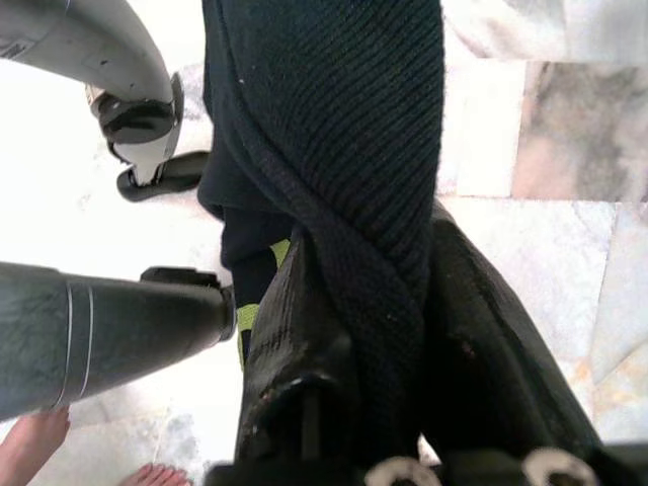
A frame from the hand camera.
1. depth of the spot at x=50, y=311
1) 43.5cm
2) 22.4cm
2)
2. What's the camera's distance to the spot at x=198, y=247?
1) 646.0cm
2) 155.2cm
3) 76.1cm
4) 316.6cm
3)
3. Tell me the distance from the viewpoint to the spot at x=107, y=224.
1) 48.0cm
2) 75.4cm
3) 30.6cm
2)
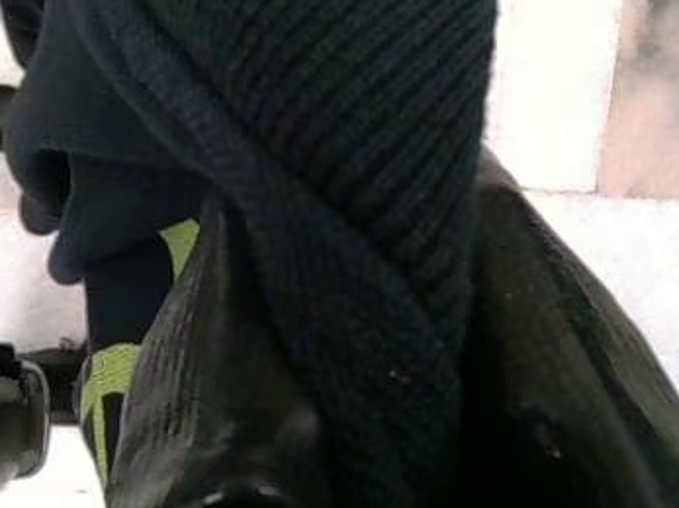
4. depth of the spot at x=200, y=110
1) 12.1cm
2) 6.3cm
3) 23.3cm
2)
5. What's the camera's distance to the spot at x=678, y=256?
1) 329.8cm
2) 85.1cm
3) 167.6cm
2)
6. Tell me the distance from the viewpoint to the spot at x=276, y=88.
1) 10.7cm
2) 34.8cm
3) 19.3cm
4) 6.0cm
4)
